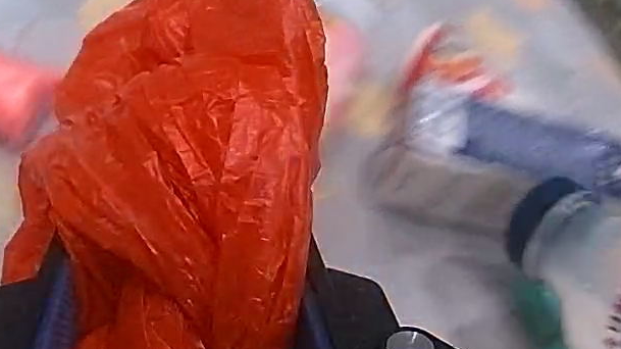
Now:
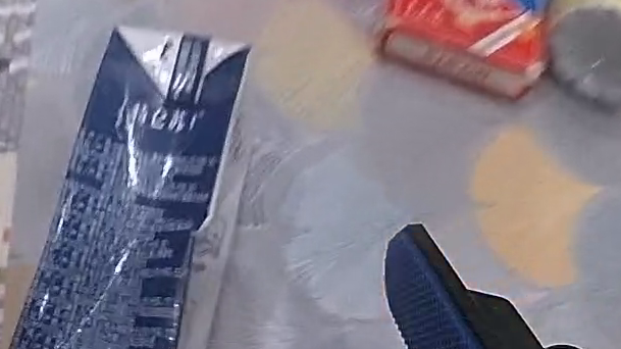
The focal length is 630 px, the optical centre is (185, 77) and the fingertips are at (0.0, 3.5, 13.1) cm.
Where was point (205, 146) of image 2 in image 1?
out of view
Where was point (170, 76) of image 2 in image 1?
out of view
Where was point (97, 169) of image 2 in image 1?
out of view
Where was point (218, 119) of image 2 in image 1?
out of view
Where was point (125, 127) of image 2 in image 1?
out of view
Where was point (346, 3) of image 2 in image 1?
[9, 162]
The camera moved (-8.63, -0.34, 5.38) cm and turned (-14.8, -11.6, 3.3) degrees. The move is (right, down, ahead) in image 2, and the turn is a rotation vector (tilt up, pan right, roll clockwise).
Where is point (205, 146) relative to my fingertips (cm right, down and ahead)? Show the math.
In image 1: out of view, so can't triangulate
Estimated depth: about 15.3 cm
Right of the camera = (x - centre x) * depth / focal length = (205 - 185) * 15.3 / 630 = 0.5 cm
Down from the camera = (y - centre y) * depth / focal length = (146 - 77) * 15.3 / 630 = 1.7 cm
Offset = (right, down, depth) - fingertips = (0.5, 1.7, 15.3) - (0.0, 3.5, 13.1) = (0.5, -1.8, 2.2) cm
Would closing now pinch that exact spot? no
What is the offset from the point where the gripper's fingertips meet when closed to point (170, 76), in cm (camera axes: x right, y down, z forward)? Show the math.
In image 1: out of view, so can't triangulate
Estimated depth: about 16.4 cm
Right of the camera = (x - centre x) * depth / focal length = (170 - 185) * 16.4 / 630 = -0.4 cm
Down from the camera = (y - centre y) * depth / focal length = (76 - 77) * 16.4 / 630 = 0.0 cm
Offset = (right, down, depth) - fingertips = (-0.4, 0.0, 16.4) - (0.0, 3.5, 13.1) = (-0.4, -3.5, 3.3) cm
Would closing now pinch that exact spot? no
